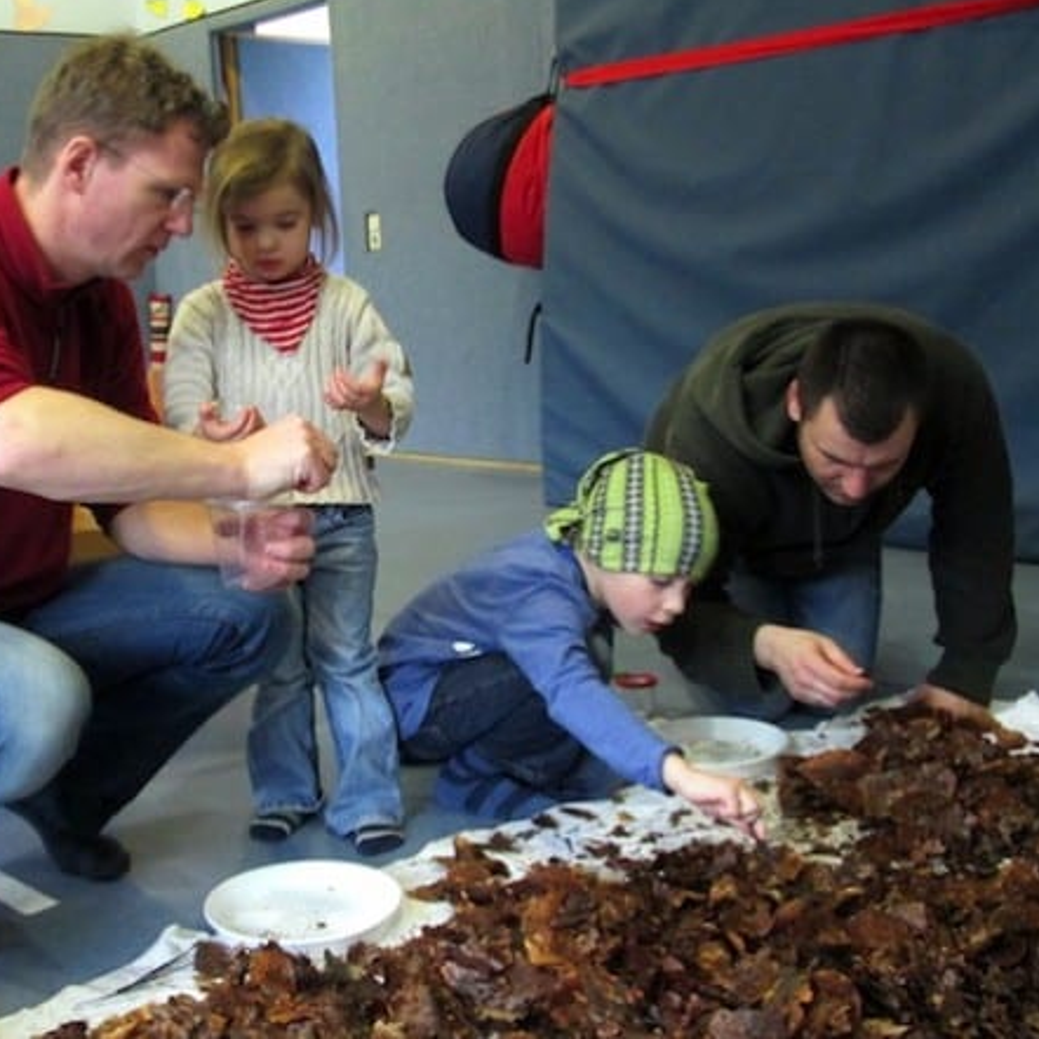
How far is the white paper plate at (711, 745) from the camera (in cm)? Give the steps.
Edges: (650, 721), (783, 755)
Actual span: about 23.6 cm
Span in the image = sqrt((783 - 650)^2 + (755 - 721)^2) = 137 px
Focal length: about 1330 px
Distance = focal length * actual span / span in the image = 1330 * 23.6 / 137 = 229.1 cm
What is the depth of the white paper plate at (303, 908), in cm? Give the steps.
Edges: (203, 908), (402, 908)
Actual span: about 26.7 cm
Span in the image = 402 - 203 = 199 px
Distance = focal length * actual span / span in the image = 1330 * 26.7 / 199 = 178.4 cm
